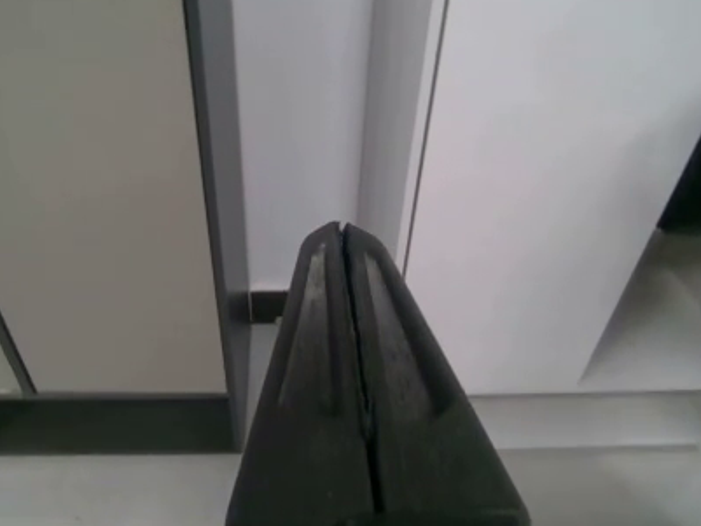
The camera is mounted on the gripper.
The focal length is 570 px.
How far would I have to move to get from the spot at <44, 58> to the spot at <583, 173> in a straight line, in millimetres? A rough figure will do. Return JSON.

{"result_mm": 532}

So how far is the spot at <359, 173> from the spot at <121, 89>, in millimetres? A rough figure will do. Return JSON.

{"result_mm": 465}

How much farther from the viewer is the spot at <359, 173> than the spot at <44, 58>, in millimetres? A rough figure will do. Return JSON.

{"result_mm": 433}

What's the distance from my viewpoint to the spot at <633, 201>, in millimetres? A rough figure will do. Return JSON.

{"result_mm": 641}

Now determine: the spot at <121, 89> or the spot at <317, 135>, which is farther from the camera? Return JSON.

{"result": "spot at <317, 135>"}

From where this photo was taken, how far away is the spot at <583, 173>, in millimetres? A rough figure will do. Return JSON.

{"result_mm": 612}

How long would a straight line from the spot at <633, 201> to the spot at <317, 135> be, in millimetres? A rough figure will do. Return JSON.

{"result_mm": 440}

